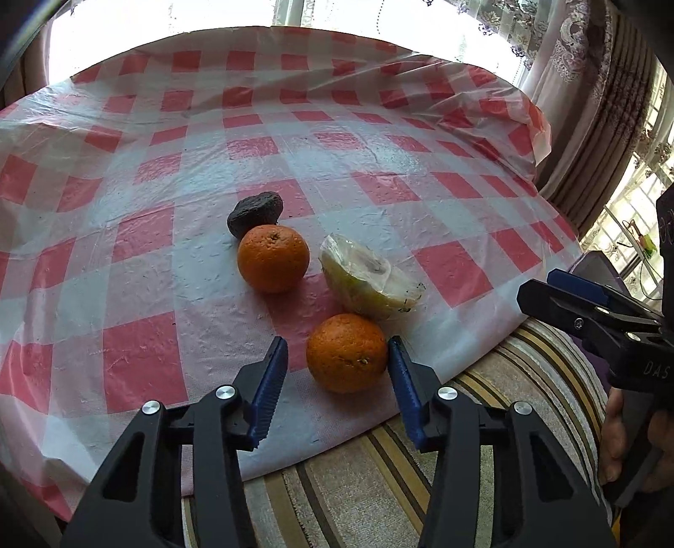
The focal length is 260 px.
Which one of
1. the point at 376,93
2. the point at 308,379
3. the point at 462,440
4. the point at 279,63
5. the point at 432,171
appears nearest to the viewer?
the point at 462,440

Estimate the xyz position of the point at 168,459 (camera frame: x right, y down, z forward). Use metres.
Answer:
(-0.050, 0.053, 0.050)

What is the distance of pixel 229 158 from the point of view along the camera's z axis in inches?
9.48

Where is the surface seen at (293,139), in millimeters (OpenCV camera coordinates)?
(-56, -176, 287)

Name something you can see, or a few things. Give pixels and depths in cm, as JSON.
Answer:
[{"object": "crinkled red-and-white checked plastic sheet", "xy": [143, 197], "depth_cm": 18.7}, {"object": "wrinkled dark fruit", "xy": [255, 213], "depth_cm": 15.5}]

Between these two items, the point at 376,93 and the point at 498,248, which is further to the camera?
the point at 376,93

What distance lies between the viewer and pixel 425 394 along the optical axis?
0.250 feet

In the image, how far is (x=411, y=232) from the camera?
0.210 m

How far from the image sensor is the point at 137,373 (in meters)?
0.106

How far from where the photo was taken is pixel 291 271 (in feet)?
0.451

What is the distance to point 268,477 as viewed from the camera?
0.302 feet

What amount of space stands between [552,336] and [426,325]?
137mm

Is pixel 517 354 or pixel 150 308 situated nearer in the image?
pixel 150 308

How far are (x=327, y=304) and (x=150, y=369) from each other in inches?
4.46

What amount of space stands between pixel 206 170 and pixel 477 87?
1.754ft

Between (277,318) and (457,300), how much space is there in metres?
0.125

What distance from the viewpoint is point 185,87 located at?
0.312 m

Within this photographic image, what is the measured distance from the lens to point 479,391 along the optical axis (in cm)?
12.7
